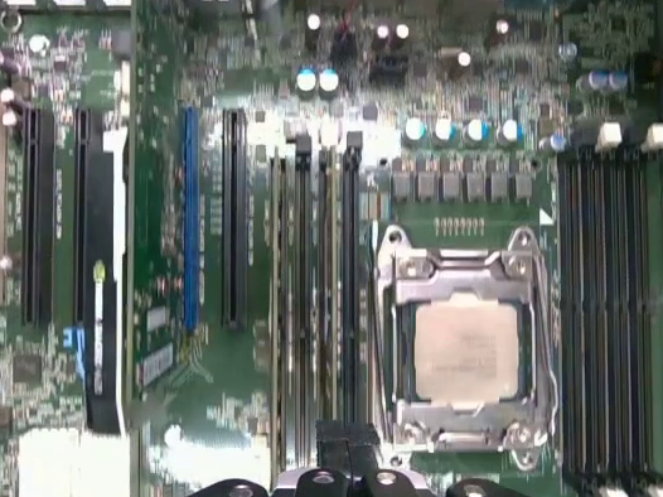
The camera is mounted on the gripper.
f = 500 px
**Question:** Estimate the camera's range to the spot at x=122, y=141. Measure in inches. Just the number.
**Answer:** 5.6

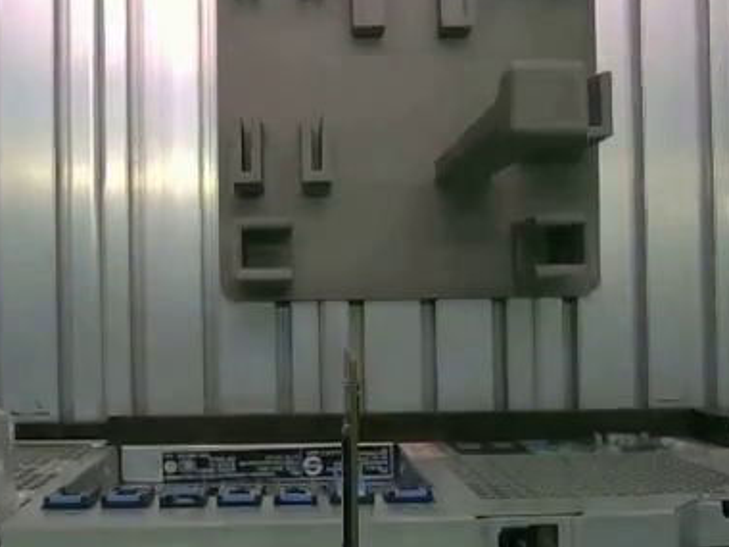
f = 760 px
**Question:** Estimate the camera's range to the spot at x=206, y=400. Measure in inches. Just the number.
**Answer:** 16.0

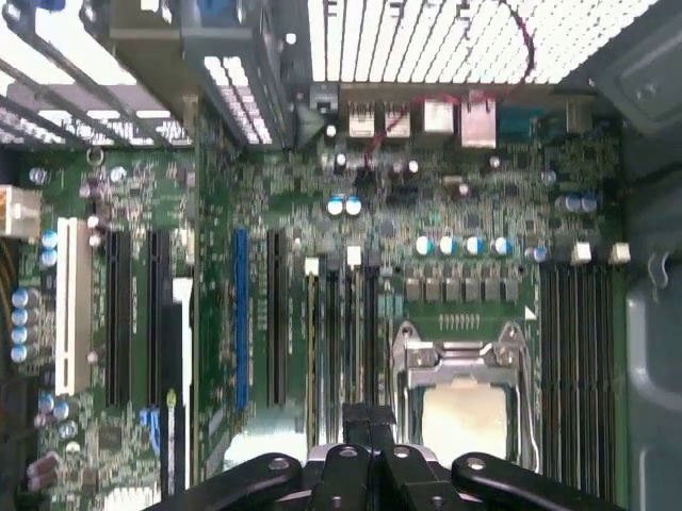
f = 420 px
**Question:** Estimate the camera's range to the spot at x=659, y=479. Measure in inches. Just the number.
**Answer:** 8.2

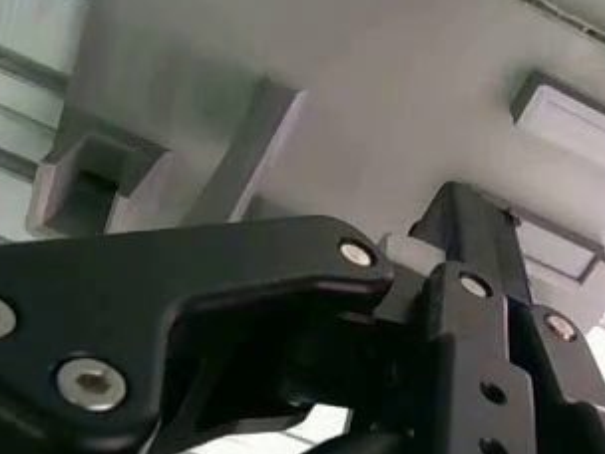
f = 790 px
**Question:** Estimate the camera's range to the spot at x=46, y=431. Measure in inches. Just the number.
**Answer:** 2.8

